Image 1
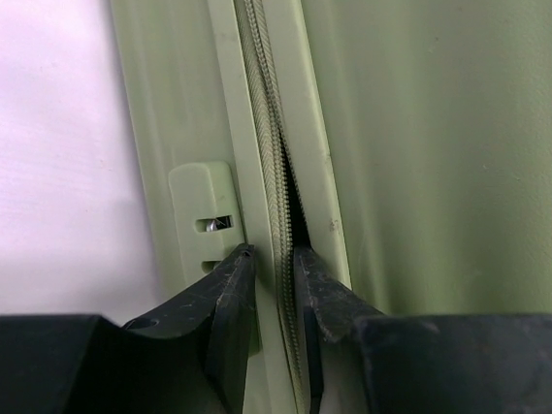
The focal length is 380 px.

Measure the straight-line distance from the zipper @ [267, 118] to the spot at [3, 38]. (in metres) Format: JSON {"result_m": 0.135}
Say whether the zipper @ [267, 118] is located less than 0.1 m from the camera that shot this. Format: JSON {"result": false}
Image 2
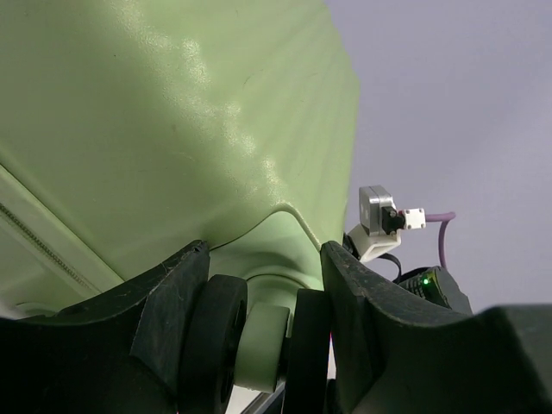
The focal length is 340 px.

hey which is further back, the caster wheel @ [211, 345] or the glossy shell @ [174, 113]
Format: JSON {"result": "glossy shell"}
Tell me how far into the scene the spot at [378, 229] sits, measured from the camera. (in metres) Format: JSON {"result_m": 0.322}
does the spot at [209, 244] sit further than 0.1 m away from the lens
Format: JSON {"result": true}
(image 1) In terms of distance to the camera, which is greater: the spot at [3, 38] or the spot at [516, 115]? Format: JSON {"result": "spot at [3, 38]"}
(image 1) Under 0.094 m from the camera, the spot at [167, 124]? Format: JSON {"result": false}
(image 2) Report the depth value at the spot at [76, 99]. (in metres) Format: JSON {"result_m": 0.128}
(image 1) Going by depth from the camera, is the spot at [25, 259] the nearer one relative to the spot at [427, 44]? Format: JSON {"result": false}
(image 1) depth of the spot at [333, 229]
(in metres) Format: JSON {"result_m": 0.139}
